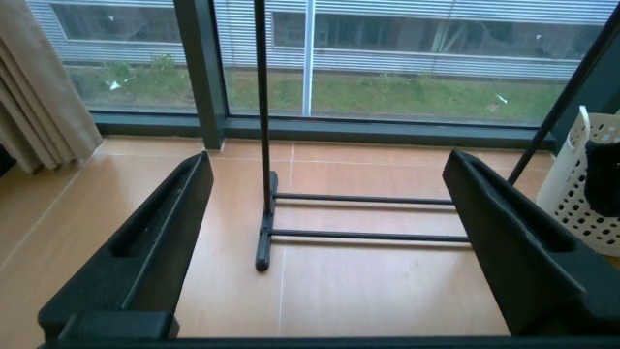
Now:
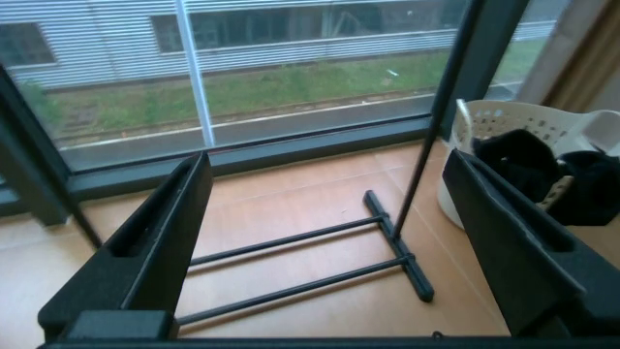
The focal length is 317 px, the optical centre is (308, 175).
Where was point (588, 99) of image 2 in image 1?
out of view
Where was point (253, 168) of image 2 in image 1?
[363, 140]
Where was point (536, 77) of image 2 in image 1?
out of view
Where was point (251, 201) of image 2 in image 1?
[360, 167]
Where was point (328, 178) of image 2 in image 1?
[432, 163]
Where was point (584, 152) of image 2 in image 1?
out of view
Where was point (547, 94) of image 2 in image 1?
out of view
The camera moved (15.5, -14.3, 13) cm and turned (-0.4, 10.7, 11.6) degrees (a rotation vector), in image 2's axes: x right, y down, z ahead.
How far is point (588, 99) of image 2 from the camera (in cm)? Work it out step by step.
Same point in image 1: out of view, so can't triangulate
Depth ~ 128.8 cm
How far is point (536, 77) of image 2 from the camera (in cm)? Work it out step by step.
Same point in image 1: out of view, so can't triangulate
Depth ~ 116.5 cm
